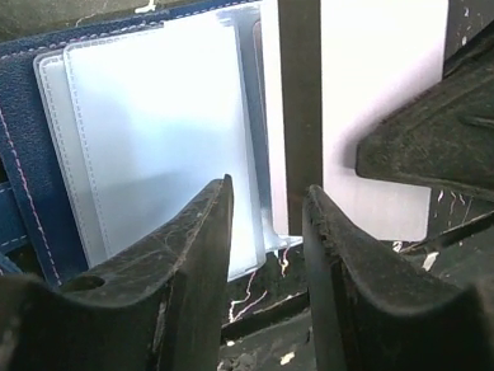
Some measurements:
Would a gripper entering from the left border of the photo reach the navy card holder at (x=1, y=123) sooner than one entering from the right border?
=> Yes.
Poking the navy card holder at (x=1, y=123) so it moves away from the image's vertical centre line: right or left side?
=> Right.
